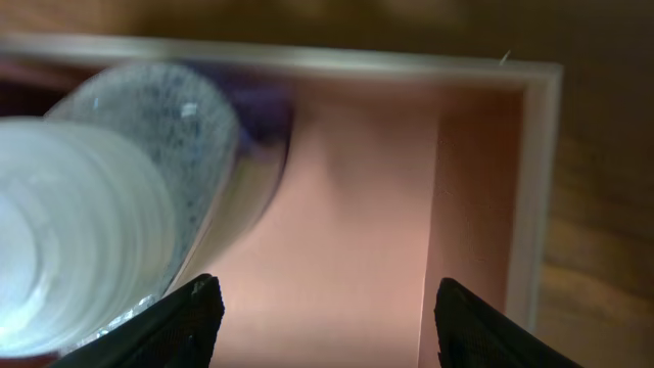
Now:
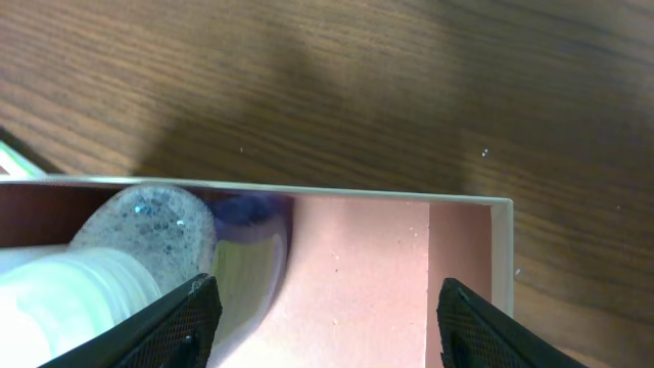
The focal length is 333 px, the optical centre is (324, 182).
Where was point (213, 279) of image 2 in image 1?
on the gripper
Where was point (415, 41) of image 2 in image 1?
out of view
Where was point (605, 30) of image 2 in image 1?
out of view
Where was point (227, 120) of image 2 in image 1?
[206, 14]
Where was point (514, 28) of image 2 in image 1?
out of view
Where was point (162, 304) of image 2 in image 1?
on the gripper
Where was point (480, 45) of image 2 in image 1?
out of view
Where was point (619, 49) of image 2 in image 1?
out of view
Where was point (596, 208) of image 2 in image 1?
[622, 123]
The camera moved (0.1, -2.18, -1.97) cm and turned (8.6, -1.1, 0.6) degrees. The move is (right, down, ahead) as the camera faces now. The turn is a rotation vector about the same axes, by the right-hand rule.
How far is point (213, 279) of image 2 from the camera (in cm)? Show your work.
Match in image 1: it moves with the camera, so can't triangulate
Depth ≈ 9.3 cm
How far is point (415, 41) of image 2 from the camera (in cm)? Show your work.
Match in image 1: out of view, so can't triangulate
Depth ≈ 20.3 cm
